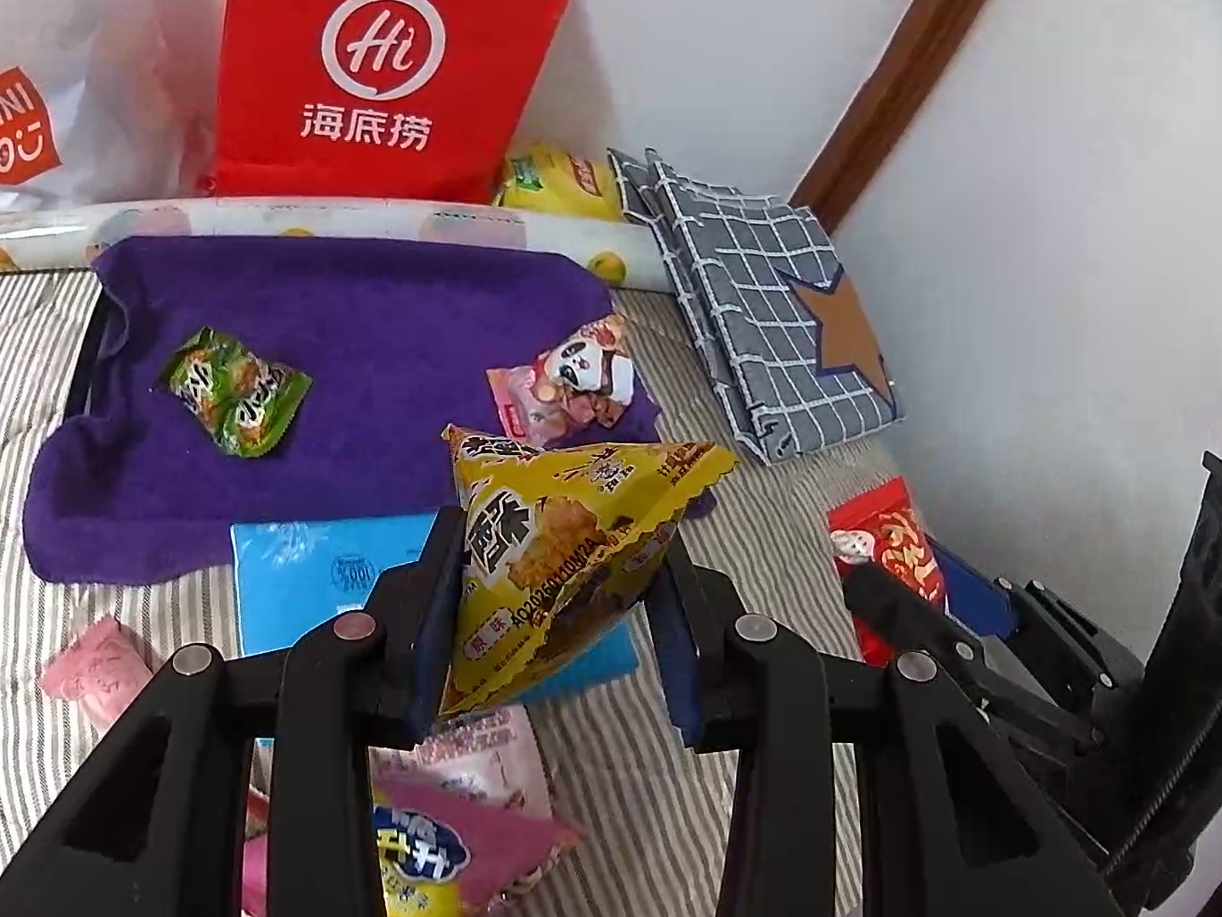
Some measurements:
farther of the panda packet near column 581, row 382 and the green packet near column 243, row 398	the panda packet
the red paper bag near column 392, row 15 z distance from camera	288 mm
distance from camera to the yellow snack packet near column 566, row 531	85 mm
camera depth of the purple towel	348 mm
